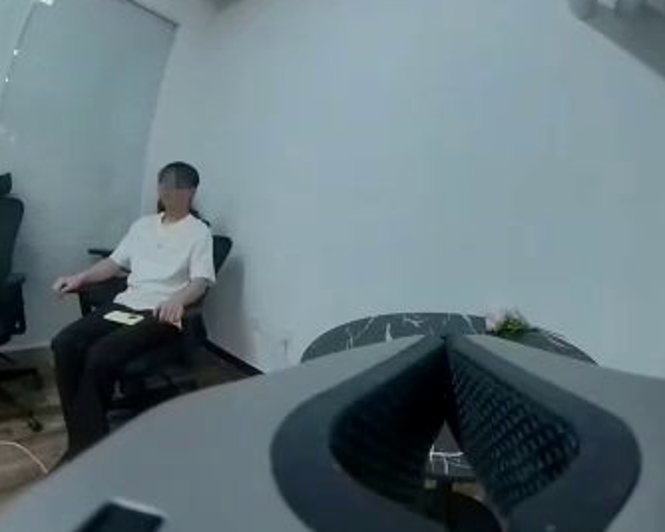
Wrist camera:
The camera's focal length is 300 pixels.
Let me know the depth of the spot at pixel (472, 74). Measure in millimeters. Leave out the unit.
1009
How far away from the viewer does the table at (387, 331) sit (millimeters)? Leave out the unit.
1042
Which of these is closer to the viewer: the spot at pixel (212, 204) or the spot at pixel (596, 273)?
spot at pixel (596, 273)
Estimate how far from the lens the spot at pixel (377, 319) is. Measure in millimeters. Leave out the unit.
1152
